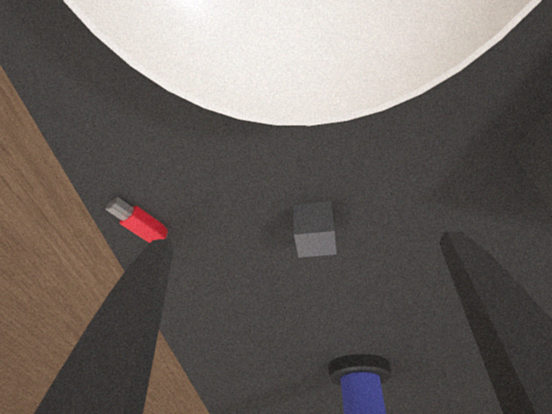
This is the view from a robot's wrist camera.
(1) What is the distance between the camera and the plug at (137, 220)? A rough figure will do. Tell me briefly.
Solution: Roughly 11 inches.
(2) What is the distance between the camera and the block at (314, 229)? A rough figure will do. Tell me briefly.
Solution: Roughly 10 inches.
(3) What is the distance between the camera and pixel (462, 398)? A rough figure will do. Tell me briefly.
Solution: Roughly 26 inches.
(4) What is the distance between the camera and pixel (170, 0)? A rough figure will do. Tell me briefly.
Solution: Roughly 6 inches.
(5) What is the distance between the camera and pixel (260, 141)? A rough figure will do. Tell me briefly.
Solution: Roughly 9 inches.
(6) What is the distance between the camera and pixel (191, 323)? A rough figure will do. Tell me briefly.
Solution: Roughly 17 inches.
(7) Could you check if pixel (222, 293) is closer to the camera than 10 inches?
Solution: No
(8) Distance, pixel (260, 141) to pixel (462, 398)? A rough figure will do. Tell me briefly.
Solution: I'd say 27 inches.
